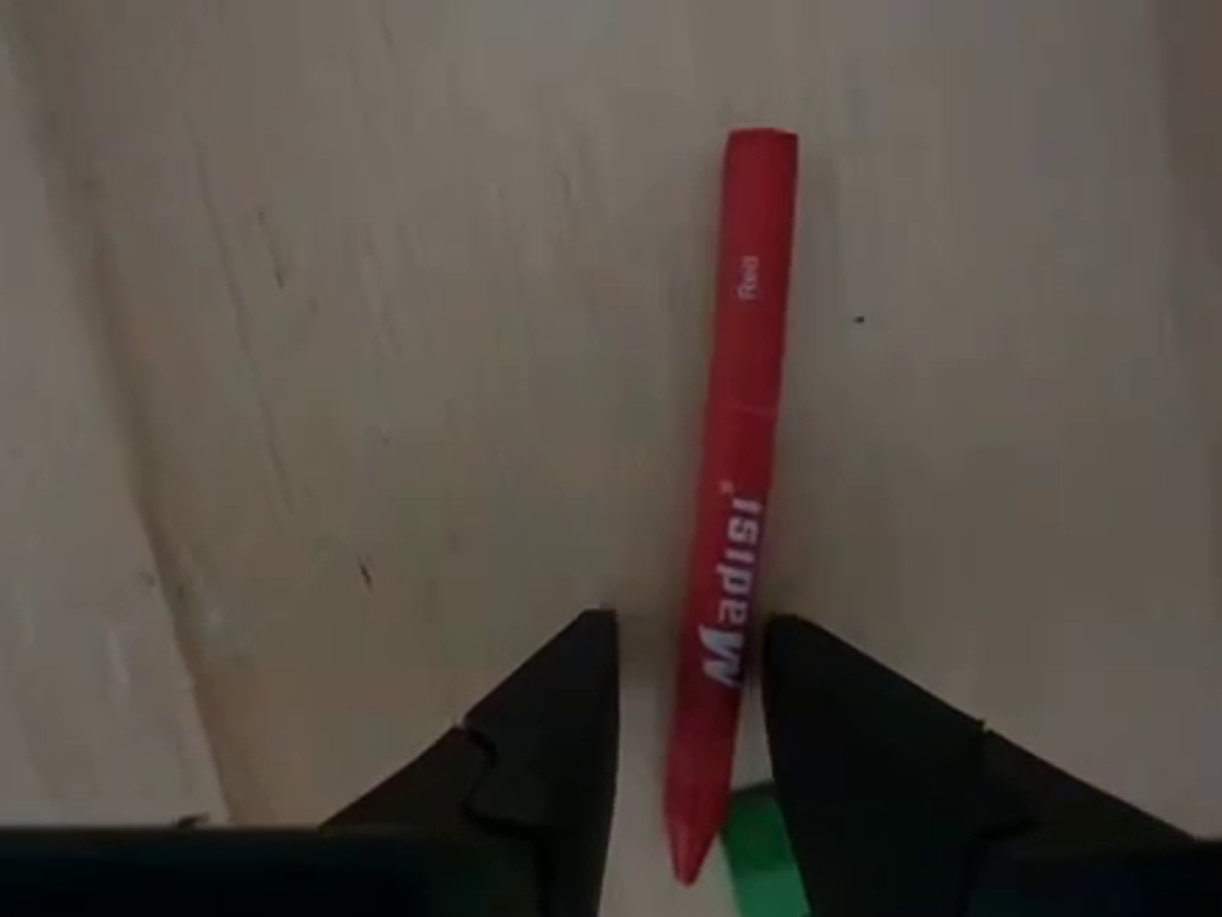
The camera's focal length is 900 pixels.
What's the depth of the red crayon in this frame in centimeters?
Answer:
About 9.7 centimeters from the camera.
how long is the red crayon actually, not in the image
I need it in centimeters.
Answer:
My estimate is 9.0 centimeters.
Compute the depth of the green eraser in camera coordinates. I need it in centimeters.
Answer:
It's about 11.5 centimeters away.
